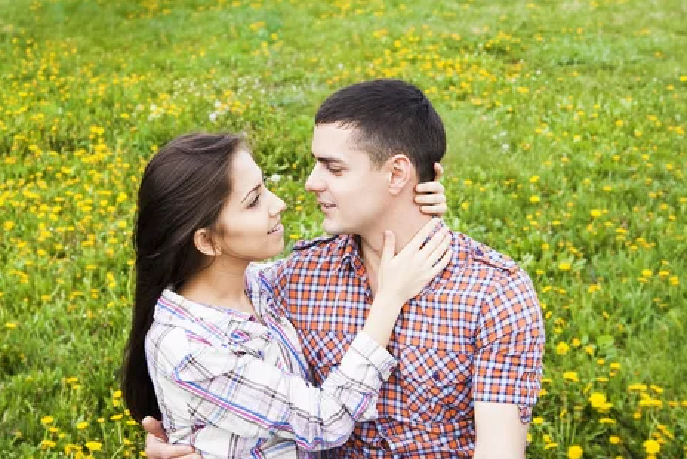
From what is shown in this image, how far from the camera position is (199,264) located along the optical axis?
276 centimetres

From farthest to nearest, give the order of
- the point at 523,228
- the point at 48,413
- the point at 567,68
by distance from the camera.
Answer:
the point at 567,68
the point at 523,228
the point at 48,413

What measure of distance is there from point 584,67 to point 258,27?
4404 mm

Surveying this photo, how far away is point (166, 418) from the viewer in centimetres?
276

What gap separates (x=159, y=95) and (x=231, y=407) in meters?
6.39

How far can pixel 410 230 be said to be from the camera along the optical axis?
2895mm

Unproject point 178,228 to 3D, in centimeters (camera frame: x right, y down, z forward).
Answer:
(-50, 0, 268)

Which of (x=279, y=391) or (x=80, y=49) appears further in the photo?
(x=80, y=49)

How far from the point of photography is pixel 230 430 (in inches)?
98.6

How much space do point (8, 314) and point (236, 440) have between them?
2675 mm

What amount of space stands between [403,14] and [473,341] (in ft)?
33.7

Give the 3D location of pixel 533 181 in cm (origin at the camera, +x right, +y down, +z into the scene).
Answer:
(133, -34, 618)

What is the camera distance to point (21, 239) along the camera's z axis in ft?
18.8

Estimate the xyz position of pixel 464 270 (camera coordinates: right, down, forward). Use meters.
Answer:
(0.37, 0.13, 2.74)

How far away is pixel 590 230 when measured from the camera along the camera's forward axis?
5.55 meters

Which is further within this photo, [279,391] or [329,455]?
[329,455]

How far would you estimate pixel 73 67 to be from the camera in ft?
33.3

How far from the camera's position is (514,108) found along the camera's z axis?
26.5 feet

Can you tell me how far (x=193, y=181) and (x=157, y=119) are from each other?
5.13 m

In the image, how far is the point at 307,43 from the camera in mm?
10868

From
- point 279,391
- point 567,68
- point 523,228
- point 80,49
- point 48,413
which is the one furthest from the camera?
point 80,49

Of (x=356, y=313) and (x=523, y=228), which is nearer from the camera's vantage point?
(x=356, y=313)

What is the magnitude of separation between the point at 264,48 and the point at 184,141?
801 centimetres
